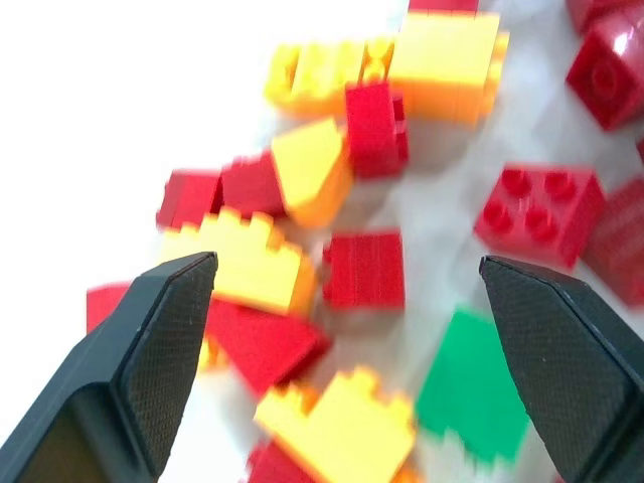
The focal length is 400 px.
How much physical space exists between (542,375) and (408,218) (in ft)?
0.291

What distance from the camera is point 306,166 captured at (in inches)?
5.88

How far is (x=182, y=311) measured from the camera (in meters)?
0.079

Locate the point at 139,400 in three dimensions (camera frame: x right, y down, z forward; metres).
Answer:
(-0.029, 0.025, 0.062)

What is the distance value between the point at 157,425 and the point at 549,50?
0.186 metres

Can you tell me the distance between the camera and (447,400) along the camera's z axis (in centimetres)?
12.0

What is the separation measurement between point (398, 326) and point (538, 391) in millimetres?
69

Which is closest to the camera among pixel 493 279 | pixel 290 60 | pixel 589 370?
pixel 589 370

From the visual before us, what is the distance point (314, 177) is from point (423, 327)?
6.7 centimetres

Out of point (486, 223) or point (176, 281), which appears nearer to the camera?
point (176, 281)

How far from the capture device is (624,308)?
0.128 metres

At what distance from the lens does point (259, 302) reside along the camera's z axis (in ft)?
0.456

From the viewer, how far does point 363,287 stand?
5.46 inches

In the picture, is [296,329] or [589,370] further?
[296,329]

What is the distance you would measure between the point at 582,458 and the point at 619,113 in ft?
0.415

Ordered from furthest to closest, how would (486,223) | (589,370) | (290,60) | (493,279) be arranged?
(290,60) > (486,223) > (493,279) > (589,370)

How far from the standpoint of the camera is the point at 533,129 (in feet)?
0.501

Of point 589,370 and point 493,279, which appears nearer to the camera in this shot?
point 589,370

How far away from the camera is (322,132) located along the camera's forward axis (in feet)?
0.500

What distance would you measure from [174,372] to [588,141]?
0.522ft

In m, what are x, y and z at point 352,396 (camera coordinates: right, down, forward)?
(0.009, 0.047, 0.122)

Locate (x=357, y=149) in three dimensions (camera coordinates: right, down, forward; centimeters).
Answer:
(1.3, -3.5, 14.7)

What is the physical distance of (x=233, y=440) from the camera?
14.4cm
